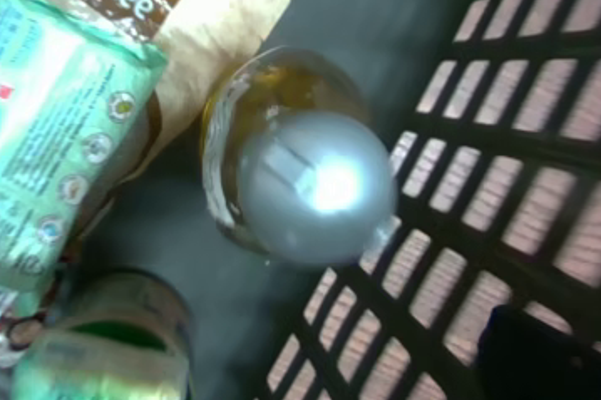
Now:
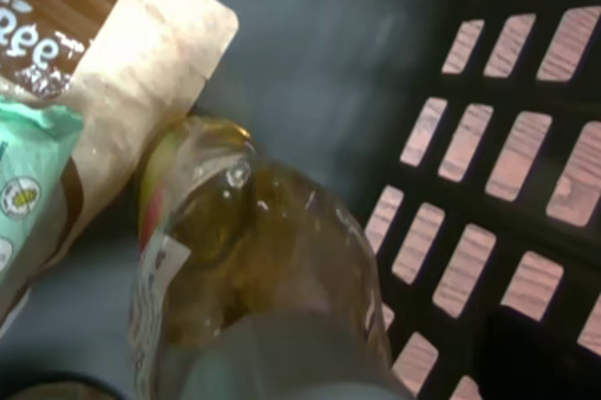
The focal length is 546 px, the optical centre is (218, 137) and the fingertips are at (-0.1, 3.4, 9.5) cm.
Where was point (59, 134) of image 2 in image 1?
[150, 65]
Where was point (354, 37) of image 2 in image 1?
[382, 15]
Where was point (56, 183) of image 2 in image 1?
[144, 104]
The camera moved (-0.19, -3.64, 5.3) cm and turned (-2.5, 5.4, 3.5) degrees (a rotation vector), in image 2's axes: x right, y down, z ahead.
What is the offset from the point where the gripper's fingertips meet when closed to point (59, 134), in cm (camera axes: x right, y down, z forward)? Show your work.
In image 1: (150, 65)
Lens distortion: small
With the camera's turn undone = (150, 65) rotated by (2.5, -5.4, -3.5) degrees = (91, 45)
Disparity in y = 45 - 134 = -89 px
Pixels from centre = 45 - 137 = -92 px
Depth = (focal length · move down - pixels from centre · move ahead) / disparity = (546 · (-3.64) - (-92) · 5.3) / (-89) = (-1987.44 - (-487.6)) / (-89) = -1499.84 / (-89) = 16.9 cm
Right of the camera = (x - centre x) · depth / focal length = (59 - 218) · 16.9 / 546 = -4.9 cm
Down from the camera = (y - centre y) · depth / focal length = (134 - 137) · 16.9 / 546 = -0.1 cm
From the fingertips = (right, down, depth) - fingertips = (-4.9, -0.1, 16.9) - (-0.1, 3.4, 9.5) = (-4.8, -3.5, 7.4) cm
Between the fingers? no
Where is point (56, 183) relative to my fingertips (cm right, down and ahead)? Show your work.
In image 1: (144, 104)
Lens distortion: small
With the camera's turn undone = (144, 104) rotated by (2.5, -5.4, -3.5) degrees = (88, 85)
Disparity in y = 85 - 183 = -98 px
Pixels from centre = 85 - 137 = -52 px
Depth = (focal length · move down - pixels from centre · move ahead) / disparity = (546 · (-3.64) - (-52) · 5.3) / (-98) = (-1987.44 - (-275.6)) / (-98) = -1711.84 / (-98) = 17.5 cm
Right of the camera = (x - centre x) · depth / focal length = (56 - 218) · 17.5 / 546 = -5.2 cm
Down from the camera = (y - centre y) · depth / focal length = (183 - 137) · 17.5 / 546 = 1.5 cm
From the fingertips = (right, down, depth) - fingertips = (-5.2, 1.5, 17.5) - (-0.1, 3.4, 9.5) = (-5.1, -1.9, 8.0) cm
Between the fingers? no
